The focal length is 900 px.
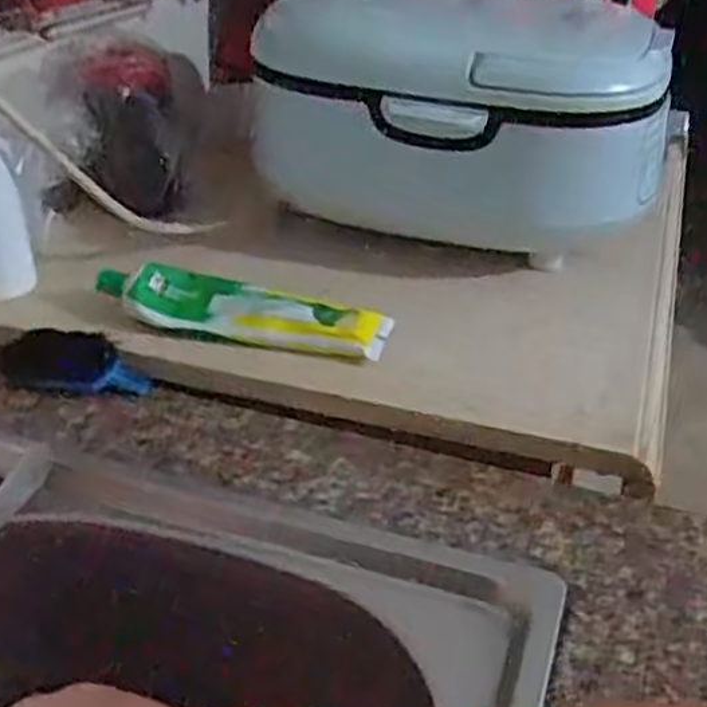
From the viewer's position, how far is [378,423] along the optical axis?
55.5 cm

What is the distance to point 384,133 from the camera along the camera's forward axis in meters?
0.641

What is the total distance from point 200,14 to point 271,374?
1.567ft

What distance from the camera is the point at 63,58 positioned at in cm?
72.8

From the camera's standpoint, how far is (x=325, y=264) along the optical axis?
2.306ft

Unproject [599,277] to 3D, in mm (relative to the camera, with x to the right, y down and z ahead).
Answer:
(192, -60, 693)

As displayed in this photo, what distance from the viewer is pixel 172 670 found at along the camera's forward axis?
0.465 metres

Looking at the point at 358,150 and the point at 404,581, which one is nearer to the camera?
the point at 404,581

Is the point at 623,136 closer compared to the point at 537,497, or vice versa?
the point at 537,497

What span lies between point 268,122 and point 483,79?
6.83 inches

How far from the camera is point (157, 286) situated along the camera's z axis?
0.626 m

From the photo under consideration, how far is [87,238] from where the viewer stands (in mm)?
723

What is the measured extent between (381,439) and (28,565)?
20.8cm

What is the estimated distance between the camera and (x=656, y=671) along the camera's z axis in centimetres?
40.9

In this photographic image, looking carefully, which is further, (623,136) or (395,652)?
(623,136)

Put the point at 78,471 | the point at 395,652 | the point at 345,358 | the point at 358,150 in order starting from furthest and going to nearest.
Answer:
the point at 358,150
the point at 345,358
the point at 78,471
the point at 395,652

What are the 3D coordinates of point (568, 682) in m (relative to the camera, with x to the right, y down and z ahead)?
(0.099, 0.152, 0.403)

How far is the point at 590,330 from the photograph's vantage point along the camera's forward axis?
25.22 inches

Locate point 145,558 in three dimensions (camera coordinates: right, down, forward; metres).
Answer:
(-0.111, 0.111, 0.491)

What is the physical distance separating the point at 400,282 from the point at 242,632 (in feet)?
1.020

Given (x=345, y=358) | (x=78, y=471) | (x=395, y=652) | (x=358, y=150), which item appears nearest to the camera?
(x=395, y=652)

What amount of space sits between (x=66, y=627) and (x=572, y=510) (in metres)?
0.281

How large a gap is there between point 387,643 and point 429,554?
0.162 feet
